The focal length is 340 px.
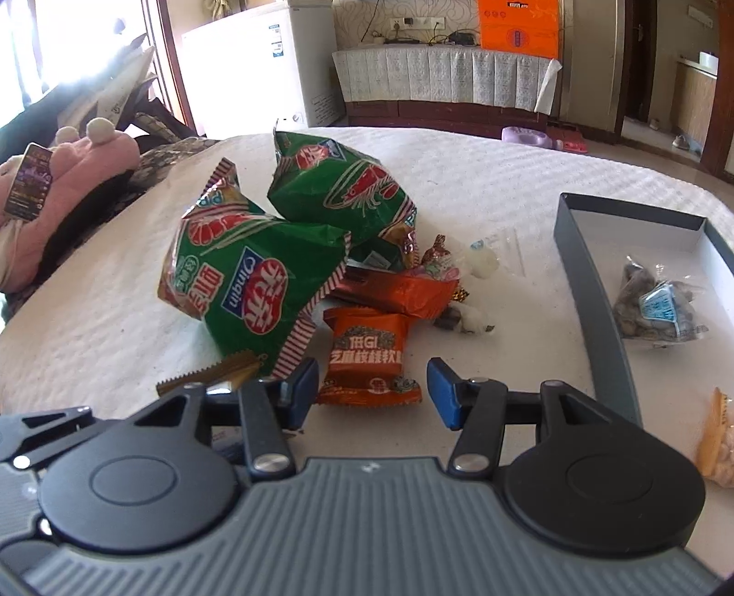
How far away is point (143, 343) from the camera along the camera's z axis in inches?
8.63

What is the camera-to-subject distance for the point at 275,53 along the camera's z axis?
150.2cm

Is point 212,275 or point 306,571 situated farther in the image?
point 212,275

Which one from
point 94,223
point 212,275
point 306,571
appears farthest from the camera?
point 94,223

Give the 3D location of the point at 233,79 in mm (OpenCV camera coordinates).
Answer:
(-842, -1232, 1680)

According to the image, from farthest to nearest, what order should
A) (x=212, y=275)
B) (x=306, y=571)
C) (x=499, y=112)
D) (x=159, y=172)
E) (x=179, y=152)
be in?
(x=499, y=112), (x=179, y=152), (x=159, y=172), (x=212, y=275), (x=306, y=571)

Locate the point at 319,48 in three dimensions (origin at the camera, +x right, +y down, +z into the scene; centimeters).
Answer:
(-31.1, -138.6, 165.8)

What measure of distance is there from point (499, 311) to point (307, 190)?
5.67 inches

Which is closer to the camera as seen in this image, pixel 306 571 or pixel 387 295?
pixel 306 571

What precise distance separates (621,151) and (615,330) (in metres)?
2.254

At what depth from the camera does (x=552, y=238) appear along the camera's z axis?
26.3 centimetres

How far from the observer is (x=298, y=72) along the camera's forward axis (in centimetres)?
155.9

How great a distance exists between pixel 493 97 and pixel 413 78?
44.1cm

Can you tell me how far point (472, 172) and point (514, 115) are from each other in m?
1.537

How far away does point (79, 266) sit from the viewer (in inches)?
12.55

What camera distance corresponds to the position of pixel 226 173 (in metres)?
0.215

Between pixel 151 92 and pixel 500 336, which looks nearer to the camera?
pixel 500 336

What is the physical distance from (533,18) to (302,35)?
47.70 inches

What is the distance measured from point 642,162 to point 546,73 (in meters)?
0.879

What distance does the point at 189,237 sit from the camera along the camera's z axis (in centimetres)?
17.9

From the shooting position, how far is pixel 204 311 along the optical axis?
17.2 cm

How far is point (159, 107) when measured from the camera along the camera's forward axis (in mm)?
1058

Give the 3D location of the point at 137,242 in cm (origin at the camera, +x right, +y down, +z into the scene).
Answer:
(-28.1, -4.8, 33.6)
